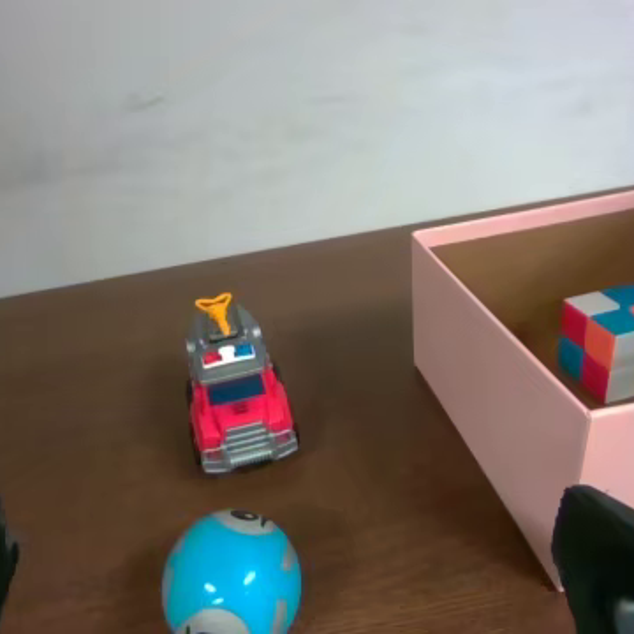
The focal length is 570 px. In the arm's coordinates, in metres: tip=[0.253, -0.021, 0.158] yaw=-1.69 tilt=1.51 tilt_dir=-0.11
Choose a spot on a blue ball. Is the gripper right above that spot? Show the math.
Blue ball: pixel (231, 573)
Where the gripper would land: below the image
Offset right in the image ≈ -0.037 m
Offset up in the image ≈ 0.080 m
Image right, in the arm's axes = (cos(yaw), sin(yaw)) = (cos(-1.69), sin(-1.69)) = (-0.119, -0.993)
Image up, in the arm's axes = (-sin(yaw), cos(yaw)) = (0.993, -0.119)
Move = offset right · image right + offset up · image up = -0.037 · (-0.119, -0.993) + 0.080 · (0.993, -0.119) = (0.084, 0.027) m
Goal = tip + move = (0.253, -0.021) + (0.084, 0.027) = (0.337, 0.006) m
Length of the move = √(0.084² + 0.027²) = 0.088 m
Lined up (within 0.02 m)? 0.088 ≥ 0.02, so no
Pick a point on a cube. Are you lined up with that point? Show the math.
Cube: pixel (626, 344)
Where the gripper would land: below the image
Offset right in the image ≈ 0.182 m
Offset up in the image ≈ 0.214 m
Image right, in the arm's axes = (cos(yaw), sin(yaw)) = (cos(-1.69), sin(-1.69)) = (-0.119, -0.993)
Image up, in the arm's axes = (-sin(yaw), cos(yaw)) = (0.993, -0.119)
Move = offset right · image right + offset up · image up = 0.182 · (-0.119, -0.993) + 0.214 · (0.993, -0.119) = (0.191, -0.206) m
Goal = tip + move = (0.253, -0.021) + (0.191, -0.206) = (0.444, -0.227) m
Length of the move = √(0.191² + (-0.206)²) = 0.281 m
Lined up (within 0.02 m)? 0.281 ≥ 0.02, so no
